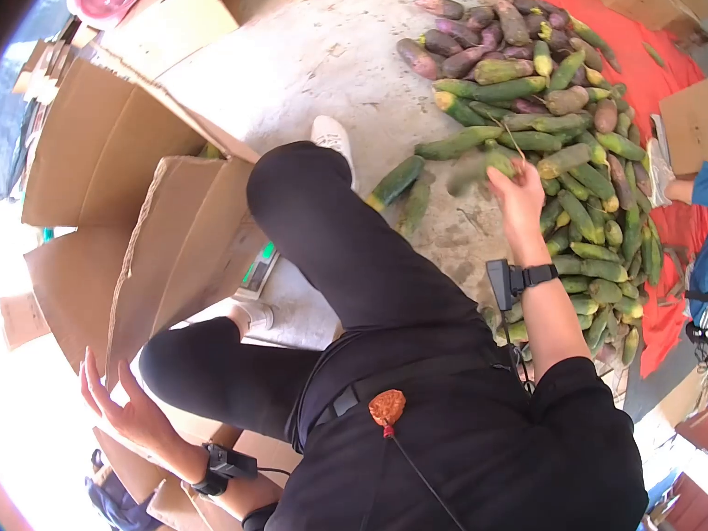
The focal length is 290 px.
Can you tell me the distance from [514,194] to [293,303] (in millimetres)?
629

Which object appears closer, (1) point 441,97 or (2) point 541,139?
(2) point 541,139

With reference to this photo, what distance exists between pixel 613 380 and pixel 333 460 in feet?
3.88

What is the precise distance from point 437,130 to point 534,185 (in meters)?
0.41

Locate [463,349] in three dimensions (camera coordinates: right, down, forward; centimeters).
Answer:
(13.9, 10.9, 33.6)

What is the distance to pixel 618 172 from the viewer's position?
0.51 metres

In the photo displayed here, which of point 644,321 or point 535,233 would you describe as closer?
point 535,233

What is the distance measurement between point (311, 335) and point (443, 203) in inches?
19.93

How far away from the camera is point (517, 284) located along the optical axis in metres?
0.33

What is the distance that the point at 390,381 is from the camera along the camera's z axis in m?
0.30

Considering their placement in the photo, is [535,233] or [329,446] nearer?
[329,446]

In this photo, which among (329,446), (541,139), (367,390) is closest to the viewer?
(329,446)

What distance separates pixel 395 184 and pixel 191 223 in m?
0.48

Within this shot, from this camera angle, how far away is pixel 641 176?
0.52 m

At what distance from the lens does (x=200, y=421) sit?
1.701 feet

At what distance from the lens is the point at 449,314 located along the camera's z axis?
38.3cm

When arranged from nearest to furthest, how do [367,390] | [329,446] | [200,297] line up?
1. [329,446]
2. [367,390]
3. [200,297]

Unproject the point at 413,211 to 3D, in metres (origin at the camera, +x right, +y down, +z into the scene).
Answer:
(0.140, -0.130, 0.660)

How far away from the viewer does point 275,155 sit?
322 mm

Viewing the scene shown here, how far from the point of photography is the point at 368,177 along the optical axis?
724mm

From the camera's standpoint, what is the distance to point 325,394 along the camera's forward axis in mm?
335

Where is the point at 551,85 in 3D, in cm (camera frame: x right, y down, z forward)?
(50.2, -47.9, 50.0)

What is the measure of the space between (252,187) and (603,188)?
76.1 cm
